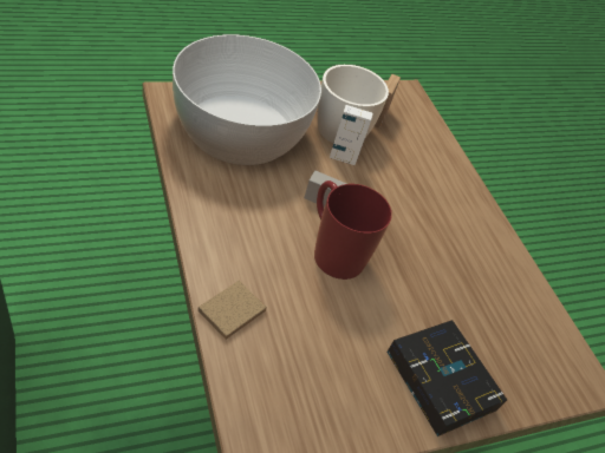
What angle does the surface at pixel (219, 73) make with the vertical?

About 20°

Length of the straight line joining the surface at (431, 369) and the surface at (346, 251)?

About 182 mm

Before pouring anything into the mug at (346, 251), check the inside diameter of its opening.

About 85 mm

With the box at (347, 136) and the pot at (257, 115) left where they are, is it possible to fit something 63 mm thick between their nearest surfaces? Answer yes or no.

No

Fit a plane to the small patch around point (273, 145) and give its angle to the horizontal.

About 80°

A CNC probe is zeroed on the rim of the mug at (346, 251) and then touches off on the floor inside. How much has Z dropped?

About 103 mm

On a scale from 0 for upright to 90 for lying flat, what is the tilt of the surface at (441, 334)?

About 90°

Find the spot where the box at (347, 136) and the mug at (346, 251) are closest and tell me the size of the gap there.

About 143 mm

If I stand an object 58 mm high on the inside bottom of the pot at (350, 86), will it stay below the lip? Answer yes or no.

Yes

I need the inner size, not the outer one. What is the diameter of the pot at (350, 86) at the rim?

About 102 mm

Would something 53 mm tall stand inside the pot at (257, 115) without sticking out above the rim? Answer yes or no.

Yes

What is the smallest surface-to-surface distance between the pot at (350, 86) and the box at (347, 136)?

About 7 mm

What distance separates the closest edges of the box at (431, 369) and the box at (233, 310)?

About 164 mm

